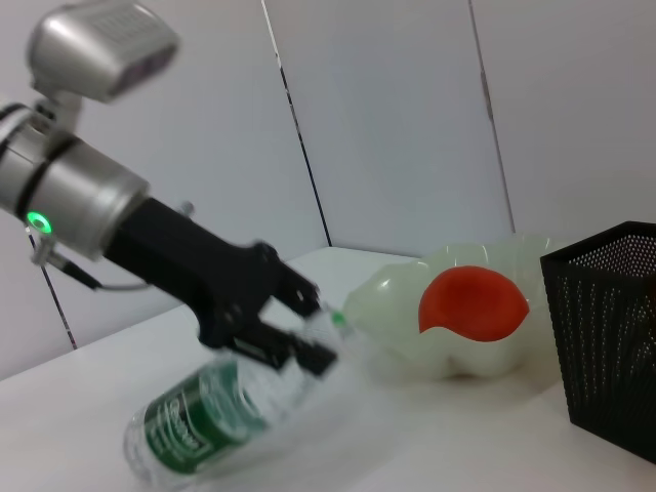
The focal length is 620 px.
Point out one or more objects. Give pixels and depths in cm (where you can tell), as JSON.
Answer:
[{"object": "bottle", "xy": [200, 420], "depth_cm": 37.5}, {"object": "grip", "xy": [292, 332]}]

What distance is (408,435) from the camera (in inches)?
16.47

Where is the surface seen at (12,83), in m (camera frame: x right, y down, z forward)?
(-0.392, -0.200, 0.762)

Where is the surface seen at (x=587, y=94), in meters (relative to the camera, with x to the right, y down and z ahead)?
(0.208, -0.125, 0.514)

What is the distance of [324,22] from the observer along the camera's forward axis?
78.6 centimetres

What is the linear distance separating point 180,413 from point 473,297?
0.775ft

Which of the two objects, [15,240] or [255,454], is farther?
[15,240]

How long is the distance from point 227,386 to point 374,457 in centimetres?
10.9

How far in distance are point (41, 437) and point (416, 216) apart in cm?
47.0

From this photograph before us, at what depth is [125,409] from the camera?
58.3cm

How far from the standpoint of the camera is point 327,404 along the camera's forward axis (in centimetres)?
48.9

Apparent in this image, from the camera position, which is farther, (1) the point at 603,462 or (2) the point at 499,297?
(2) the point at 499,297

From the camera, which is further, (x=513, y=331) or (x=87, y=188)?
(x=513, y=331)

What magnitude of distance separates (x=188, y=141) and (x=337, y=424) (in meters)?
0.542

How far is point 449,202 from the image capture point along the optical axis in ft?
2.332

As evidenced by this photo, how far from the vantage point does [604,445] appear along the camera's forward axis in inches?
14.14

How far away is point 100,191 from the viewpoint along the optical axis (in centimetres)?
33.1

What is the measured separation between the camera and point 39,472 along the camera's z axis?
0.509 m
